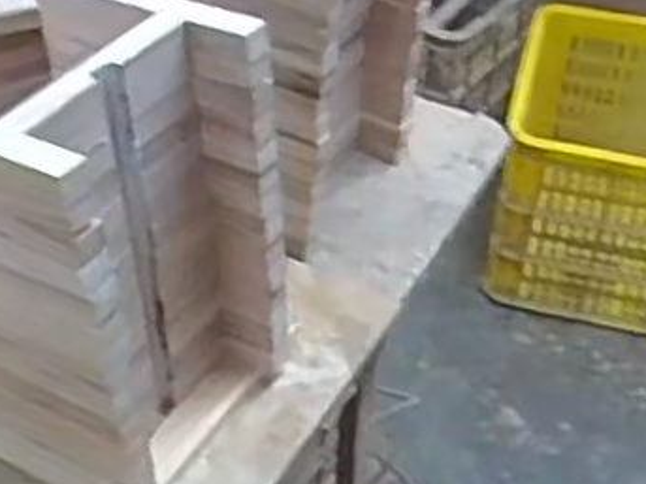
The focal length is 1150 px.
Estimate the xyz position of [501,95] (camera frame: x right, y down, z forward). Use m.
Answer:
(0.301, -0.248, 1.964)

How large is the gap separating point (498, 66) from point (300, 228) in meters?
1.153

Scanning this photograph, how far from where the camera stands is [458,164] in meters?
0.932

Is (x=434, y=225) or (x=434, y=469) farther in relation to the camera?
(x=434, y=469)

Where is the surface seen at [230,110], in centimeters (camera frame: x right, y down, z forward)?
(-5.0, -7.2, 62.5)

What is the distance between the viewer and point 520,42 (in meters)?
1.880

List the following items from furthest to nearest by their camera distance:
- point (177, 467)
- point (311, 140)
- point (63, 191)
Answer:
point (311, 140), point (177, 467), point (63, 191)

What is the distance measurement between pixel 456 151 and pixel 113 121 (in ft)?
1.368

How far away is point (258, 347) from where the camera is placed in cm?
73.0

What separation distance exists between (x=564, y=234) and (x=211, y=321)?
0.976m

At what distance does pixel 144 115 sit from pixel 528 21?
4.378 ft

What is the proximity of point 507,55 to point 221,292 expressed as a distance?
1.271m

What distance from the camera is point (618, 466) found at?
156.2cm

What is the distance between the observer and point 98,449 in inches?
24.23

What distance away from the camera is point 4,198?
53.1 centimetres

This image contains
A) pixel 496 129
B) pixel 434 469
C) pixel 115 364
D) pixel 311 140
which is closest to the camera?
pixel 115 364

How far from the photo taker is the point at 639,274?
1646 millimetres

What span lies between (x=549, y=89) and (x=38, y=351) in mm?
1425

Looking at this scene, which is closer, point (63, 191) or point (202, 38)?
point (63, 191)

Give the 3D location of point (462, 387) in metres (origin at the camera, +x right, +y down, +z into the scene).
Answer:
(0.193, 0.201, 1.619)

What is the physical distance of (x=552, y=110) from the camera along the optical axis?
1932 millimetres

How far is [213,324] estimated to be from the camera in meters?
0.740
